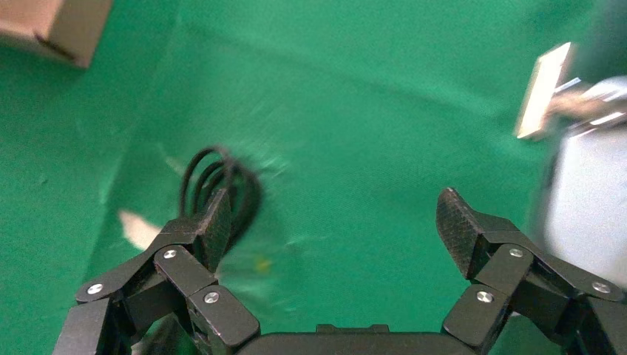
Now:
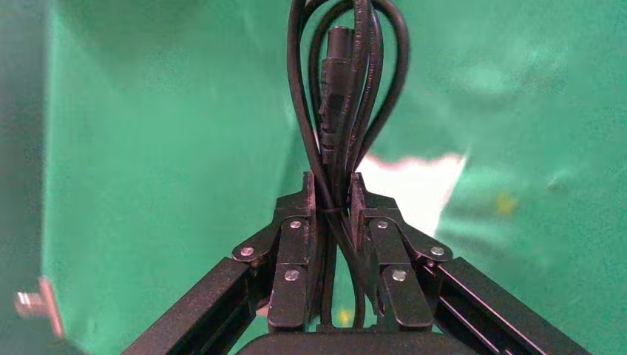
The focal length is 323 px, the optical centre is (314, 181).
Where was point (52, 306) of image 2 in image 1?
out of view
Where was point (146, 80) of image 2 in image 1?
out of view
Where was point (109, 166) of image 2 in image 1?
out of view
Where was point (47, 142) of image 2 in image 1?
out of view
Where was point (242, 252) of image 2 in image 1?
on the gripper
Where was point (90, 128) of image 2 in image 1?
out of view
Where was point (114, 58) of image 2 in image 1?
out of view
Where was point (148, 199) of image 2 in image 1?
out of view
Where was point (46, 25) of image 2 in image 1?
out of view
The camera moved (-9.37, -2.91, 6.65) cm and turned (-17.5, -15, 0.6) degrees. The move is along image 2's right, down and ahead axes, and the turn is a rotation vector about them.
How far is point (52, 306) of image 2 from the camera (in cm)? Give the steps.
In image 1: out of view, so can't triangulate
Depth by eye ≈ 39.5 cm
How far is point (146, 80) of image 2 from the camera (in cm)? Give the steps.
In image 1: out of view, so can't triangulate
Depth by eye ≈ 27.8 cm
